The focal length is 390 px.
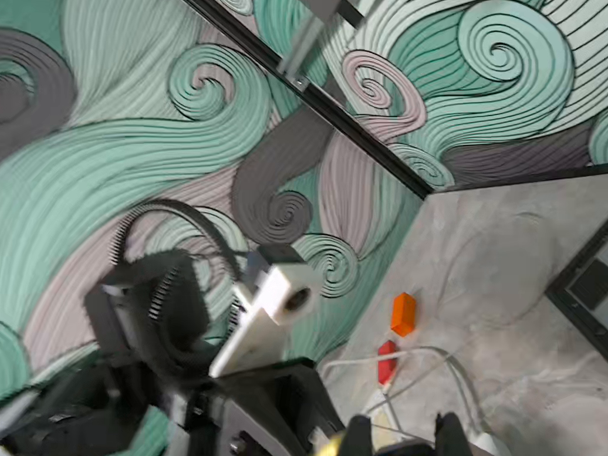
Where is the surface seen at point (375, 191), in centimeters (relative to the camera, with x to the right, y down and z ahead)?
(16.9, -8.0, 89.1)

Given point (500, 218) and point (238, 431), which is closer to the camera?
point (238, 431)

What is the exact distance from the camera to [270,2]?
681 millimetres

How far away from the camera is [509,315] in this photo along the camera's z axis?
1.426 ft

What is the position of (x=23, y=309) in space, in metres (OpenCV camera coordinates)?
(-0.439, 0.121, 0.781)

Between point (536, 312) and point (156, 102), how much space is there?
73.3 centimetres

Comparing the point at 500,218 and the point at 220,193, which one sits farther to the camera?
the point at 220,193

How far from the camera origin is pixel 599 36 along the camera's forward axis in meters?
0.325

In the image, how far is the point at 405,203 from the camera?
88.1 cm

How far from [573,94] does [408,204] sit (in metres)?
0.496

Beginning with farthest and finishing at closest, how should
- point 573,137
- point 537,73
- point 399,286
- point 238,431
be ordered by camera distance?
point 399,286 → point 573,137 → point 537,73 → point 238,431

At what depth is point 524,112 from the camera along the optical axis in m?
0.474

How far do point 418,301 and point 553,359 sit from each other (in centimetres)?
29.0

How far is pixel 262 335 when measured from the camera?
0.974 ft

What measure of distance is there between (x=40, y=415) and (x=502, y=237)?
51.2 cm

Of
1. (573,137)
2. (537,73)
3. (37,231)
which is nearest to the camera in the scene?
(537,73)

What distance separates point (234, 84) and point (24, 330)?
1.727 ft

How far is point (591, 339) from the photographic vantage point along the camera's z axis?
0.287m

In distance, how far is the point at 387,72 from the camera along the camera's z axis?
61.1 centimetres

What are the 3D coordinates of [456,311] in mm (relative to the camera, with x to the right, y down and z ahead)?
(218, 111, 531)

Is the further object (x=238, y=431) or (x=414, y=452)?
(x=238, y=431)

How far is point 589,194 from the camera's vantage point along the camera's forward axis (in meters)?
0.410

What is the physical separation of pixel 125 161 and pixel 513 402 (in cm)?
73.3
